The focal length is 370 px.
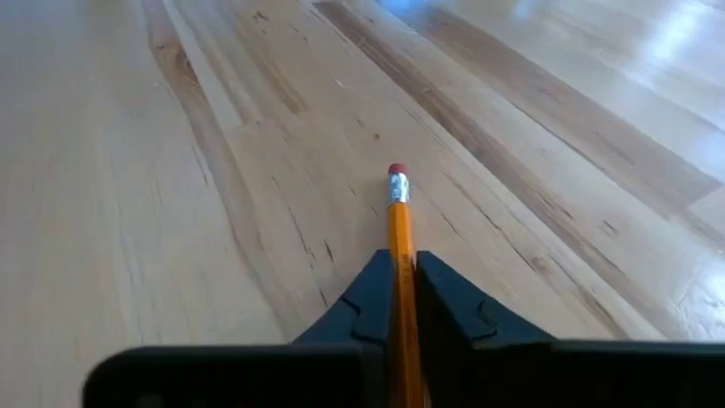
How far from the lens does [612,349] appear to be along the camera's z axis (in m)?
0.035

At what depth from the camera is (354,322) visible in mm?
65

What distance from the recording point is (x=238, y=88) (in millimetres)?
137

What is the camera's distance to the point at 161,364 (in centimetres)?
3.5

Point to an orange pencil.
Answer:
(395, 204)

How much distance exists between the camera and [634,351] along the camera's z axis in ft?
0.116

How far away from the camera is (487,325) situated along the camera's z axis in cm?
6.4

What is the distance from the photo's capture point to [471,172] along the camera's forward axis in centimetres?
11.8
